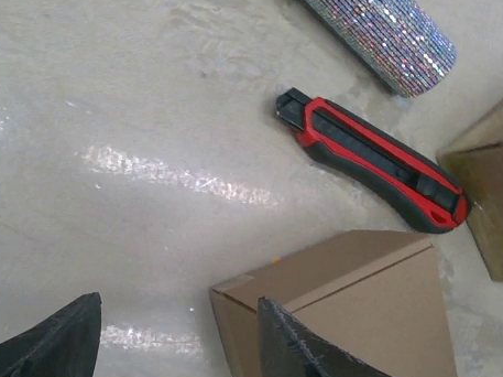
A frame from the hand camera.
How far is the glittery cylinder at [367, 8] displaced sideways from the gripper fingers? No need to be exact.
Probably 10 centimeters to the right.
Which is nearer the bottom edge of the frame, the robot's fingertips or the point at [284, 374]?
The point at [284, 374] is closer to the bottom edge than the robot's fingertips.
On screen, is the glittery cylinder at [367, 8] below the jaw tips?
No.
